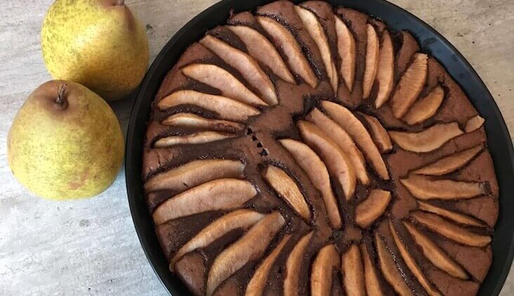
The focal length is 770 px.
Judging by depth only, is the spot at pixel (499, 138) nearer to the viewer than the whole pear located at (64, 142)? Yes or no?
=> No.
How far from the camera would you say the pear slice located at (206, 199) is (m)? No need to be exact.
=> Around 0.53 m.
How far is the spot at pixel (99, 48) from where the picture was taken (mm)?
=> Around 527 mm.
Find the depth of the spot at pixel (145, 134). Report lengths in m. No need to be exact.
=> Around 0.55 m.
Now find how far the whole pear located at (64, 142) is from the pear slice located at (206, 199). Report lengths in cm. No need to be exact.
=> Around 10 cm.
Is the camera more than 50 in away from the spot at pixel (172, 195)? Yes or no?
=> No.
